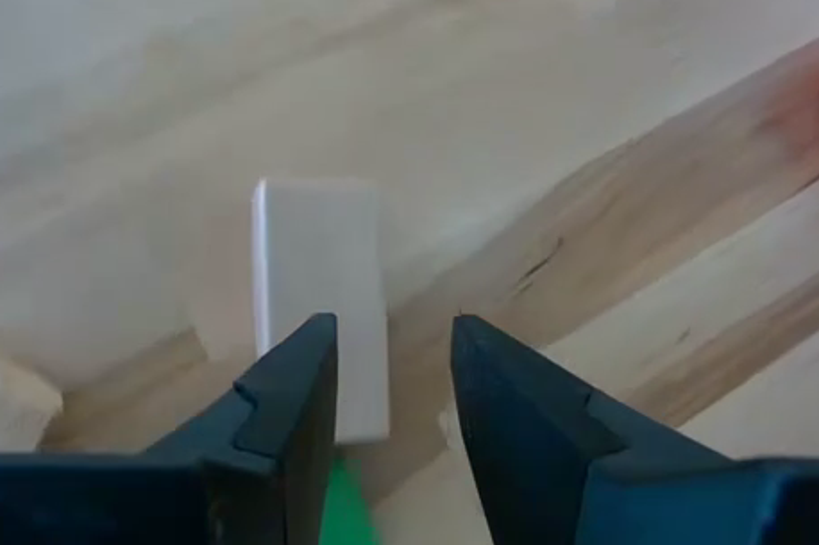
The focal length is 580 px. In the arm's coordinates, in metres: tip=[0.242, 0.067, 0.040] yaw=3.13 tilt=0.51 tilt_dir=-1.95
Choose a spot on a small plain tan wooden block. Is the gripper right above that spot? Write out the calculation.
Small plain tan wooden block: at (317, 274)
Where the gripper would land: (354, 336)
Error right in the picture ≈ -0.009 m
Error up in the picture ≈ 0.017 m
Picture right, in the arm's axes = (cos(yaw), sin(yaw)) = (cos(3.13), sin(3.13)) = (-1.000, 0.012)
Picture up, in the arm's axes = (-sin(yaw), cos(yaw)) = (-0.012, -1.000)
Move = error right * picture right + error up * picture up = -0.009 * (-1.000, 0.012) + 0.017 * (-0.012, -1.000) = (0.009, -0.017) m
Target = tip + move = (0.242, 0.067) + (0.009, -0.017) = (0.251, 0.050) m
Length of the move = sqrt(0.009^2 + (-0.017)^2) = 0.019 m
Lined up (within 0.02 m)? 0.019 < 0.02, so yes
